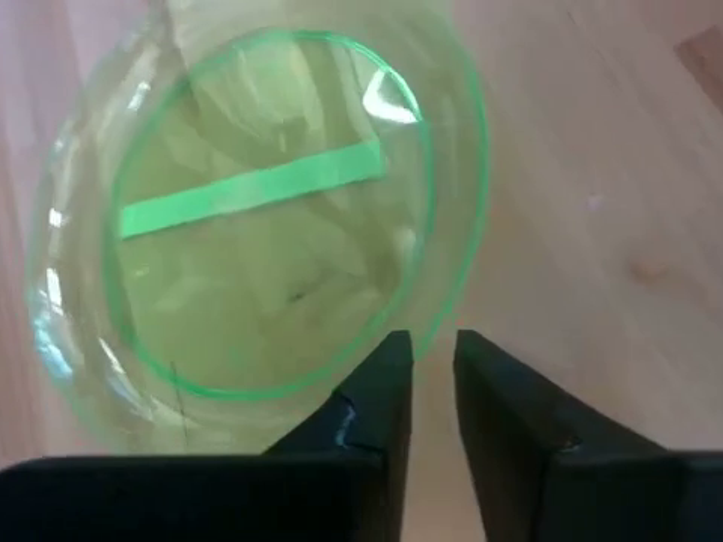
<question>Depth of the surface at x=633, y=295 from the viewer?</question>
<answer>Close to 107 millimetres.</answer>
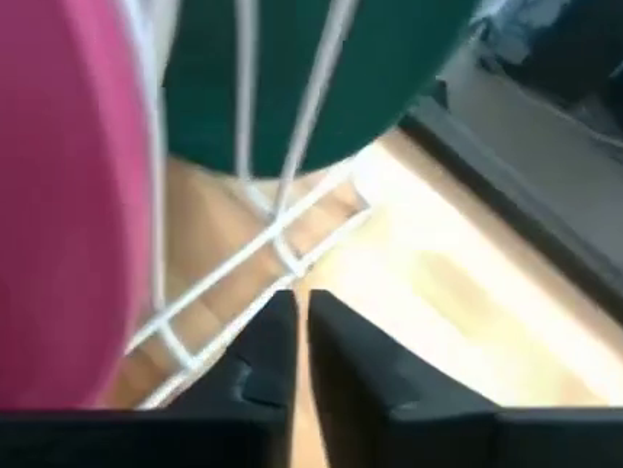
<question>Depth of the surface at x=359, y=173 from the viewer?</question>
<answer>Close to 298 millimetres.</answer>
